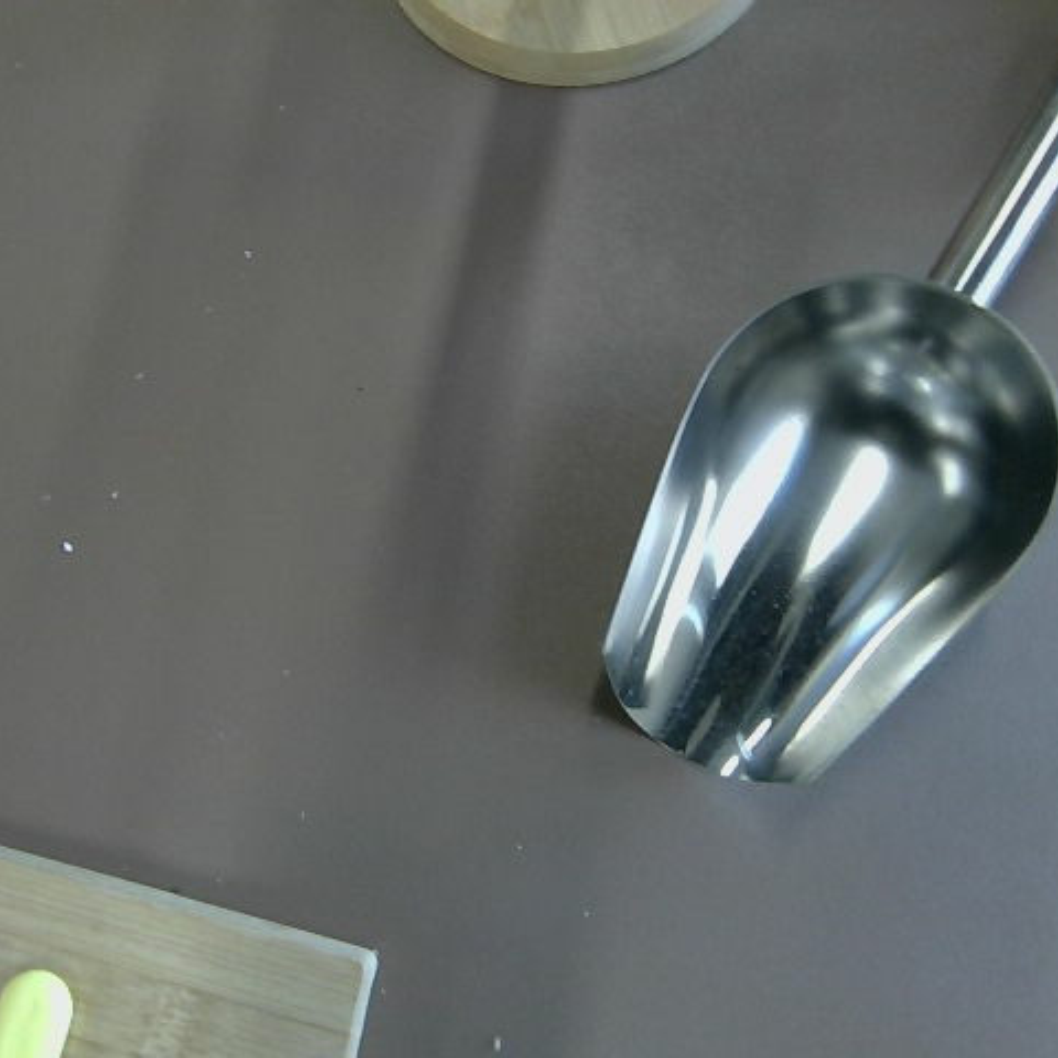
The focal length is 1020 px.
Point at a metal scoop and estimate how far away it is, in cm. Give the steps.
Pixel: (858, 479)
Edges: (807, 293), (1044, 514)
Size in the image = sqrt((1044 - 807)^2 + (514 - 293)^2) = 324 px
Actual size ≈ 8.7 cm
Distance = focal length * actual size / size in the image = 1020 * 8.7 / 324 = 27.4 cm
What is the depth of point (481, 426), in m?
0.34
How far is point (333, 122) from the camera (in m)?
0.37
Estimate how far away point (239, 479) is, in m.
0.34
